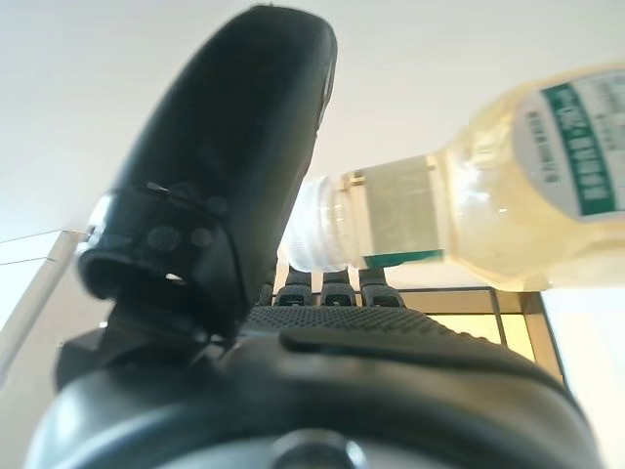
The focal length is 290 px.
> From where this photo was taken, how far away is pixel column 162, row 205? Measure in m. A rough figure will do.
0.05 m
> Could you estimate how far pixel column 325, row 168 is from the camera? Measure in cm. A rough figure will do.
32 cm
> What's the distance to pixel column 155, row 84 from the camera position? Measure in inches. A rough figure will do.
10 in
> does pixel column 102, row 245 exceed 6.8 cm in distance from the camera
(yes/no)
no
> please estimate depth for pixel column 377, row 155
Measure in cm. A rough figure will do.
30 cm
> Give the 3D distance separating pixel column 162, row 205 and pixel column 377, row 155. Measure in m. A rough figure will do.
0.28 m
